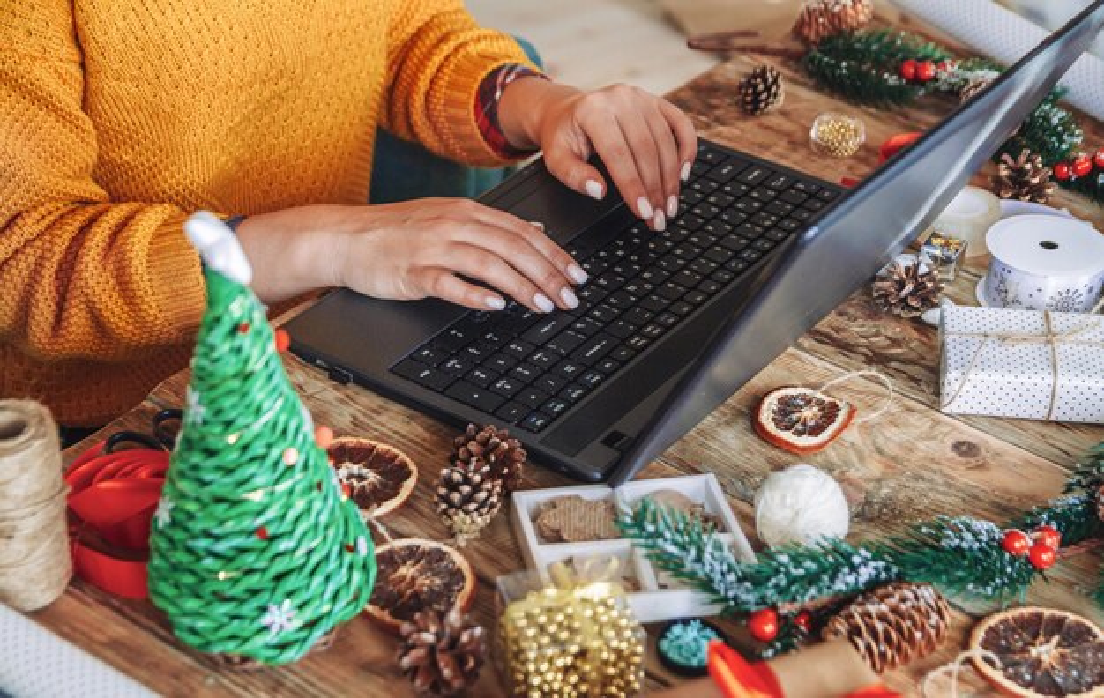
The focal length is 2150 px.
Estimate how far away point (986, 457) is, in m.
1.307
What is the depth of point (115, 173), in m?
1.521
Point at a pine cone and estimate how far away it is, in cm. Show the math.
Pixel: (893, 624)
Opposite edges: (820, 635), (949, 614)
Span in pixels = sqrt((949 - 820)**2 + (635 - 614)**2) = 131 px
Physical span ~ 7.0 cm
Distance = focal length * physical span / span in pixels = 2150 * 7.0 / 131 = 114.9 cm
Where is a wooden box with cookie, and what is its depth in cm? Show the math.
Pixel: (602, 540)
Opposite edges: (514, 522), (753, 554)
Span in pixels = sqrt((753 - 514)**2 + (554 - 522)**2) = 241 px
Physical span ~ 13.7 cm
Distance = focal length * physical span / span in pixels = 2150 * 13.7 / 241 = 122.2 cm
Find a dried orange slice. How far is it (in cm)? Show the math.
Pixel: (418, 580)
Opposite edges: (372, 593), (471, 570)
Span in pixels = sqrt((471 - 372)**2 + (593 - 570)**2) = 102 px
Physical span ~ 5.6 cm
Distance = focal length * physical span / span in pixels = 2150 * 5.6 / 102 = 118.0 cm
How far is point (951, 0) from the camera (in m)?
1.752
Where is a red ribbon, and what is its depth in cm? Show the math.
Pixel: (113, 515)
Opposite edges: (110, 593), (119, 452)
Span in pixels = sqrt((119 - 110)**2 + (593 - 452)**2) = 141 px
Physical span ~ 7.8 cm
Distance = focal length * physical span / span in pixels = 2150 * 7.8 / 141 = 118.9 cm
